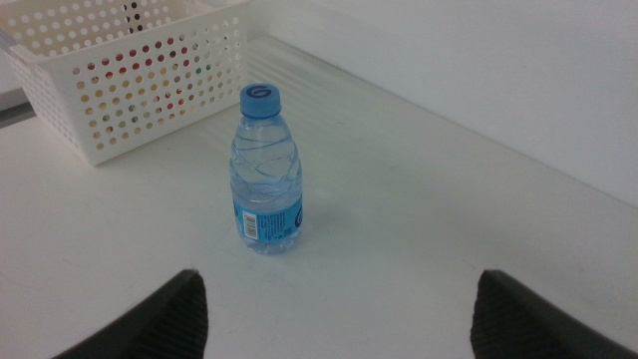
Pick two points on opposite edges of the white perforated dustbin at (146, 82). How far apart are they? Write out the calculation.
Actual span: about 27.0 cm
Endpoints: (21, 82), (246, 82)
Span in pixels = 246 - 21 = 225 px
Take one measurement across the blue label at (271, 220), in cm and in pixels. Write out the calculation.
Actual span: about 6.1 cm
Endpoints: (237, 223), (302, 218)
Span in pixels = sqrt((302 - 237)^2 + (223 - 218)^2) = 65 px
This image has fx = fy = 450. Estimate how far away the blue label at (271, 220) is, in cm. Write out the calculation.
Distance = focal length * actual span / span in pixels = 450 * 6.1 / 65 = 42.2 cm
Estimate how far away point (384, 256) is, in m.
0.440
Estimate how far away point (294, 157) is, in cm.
38.6
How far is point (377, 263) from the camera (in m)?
0.433
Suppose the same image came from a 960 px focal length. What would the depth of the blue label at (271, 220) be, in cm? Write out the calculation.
Distance = focal length * actual span / span in pixels = 960 * 6.1 / 65 = 90.1 cm
